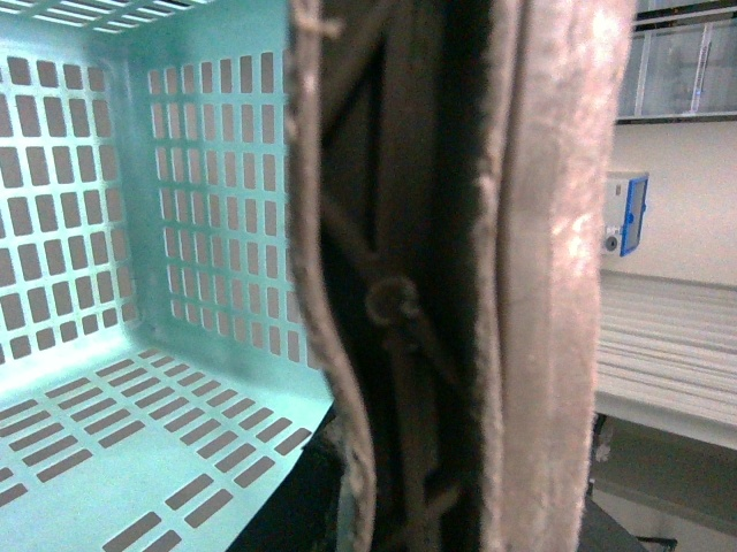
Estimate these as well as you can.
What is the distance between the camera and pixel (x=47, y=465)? Approximately 20 cm.
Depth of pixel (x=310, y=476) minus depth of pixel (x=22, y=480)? Approximately -13 cm.
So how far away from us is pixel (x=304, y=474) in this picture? Approximately 7 cm.
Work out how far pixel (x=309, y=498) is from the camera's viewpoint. Approximately 6 cm.
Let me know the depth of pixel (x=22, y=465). Approximately 20 cm.
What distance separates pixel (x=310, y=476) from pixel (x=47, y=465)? Approximately 19 cm.
